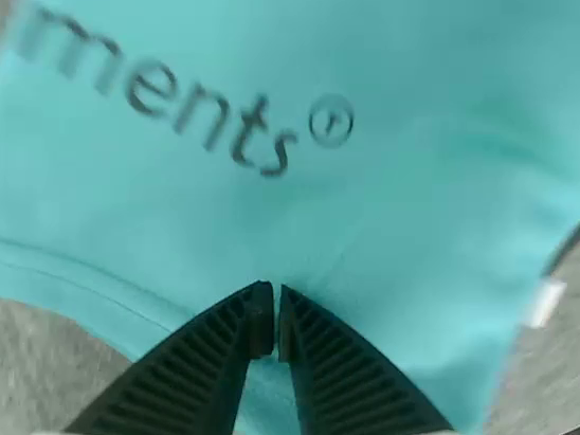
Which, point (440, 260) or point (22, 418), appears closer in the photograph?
point (440, 260)

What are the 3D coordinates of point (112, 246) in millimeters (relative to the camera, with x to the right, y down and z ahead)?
(-55, 9, 151)

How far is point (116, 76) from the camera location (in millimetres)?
145

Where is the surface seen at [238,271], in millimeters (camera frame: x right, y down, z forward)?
(-16, 17, 154)

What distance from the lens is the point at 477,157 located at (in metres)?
0.156

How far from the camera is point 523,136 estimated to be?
0.509 feet

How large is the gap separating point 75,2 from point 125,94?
2.8 centimetres

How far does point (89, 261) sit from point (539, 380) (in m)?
0.218

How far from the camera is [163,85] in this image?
5.76 inches

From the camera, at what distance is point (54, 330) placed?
0.752ft

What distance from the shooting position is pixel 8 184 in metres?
0.145

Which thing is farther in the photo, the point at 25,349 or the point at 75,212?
the point at 25,349

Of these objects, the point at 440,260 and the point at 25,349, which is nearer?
the point at 440,260

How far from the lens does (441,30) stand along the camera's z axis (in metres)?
0.144

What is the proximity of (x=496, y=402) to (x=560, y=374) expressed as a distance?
1.35 inches

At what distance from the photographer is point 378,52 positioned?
146mm

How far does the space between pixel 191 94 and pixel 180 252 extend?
0.049 meters

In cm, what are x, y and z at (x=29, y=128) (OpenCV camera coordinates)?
(-7.6, -2.6, 14.1)

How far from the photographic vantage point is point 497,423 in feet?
0.811

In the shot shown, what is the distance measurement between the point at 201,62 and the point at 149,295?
74 mm

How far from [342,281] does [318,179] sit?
35 millimetres
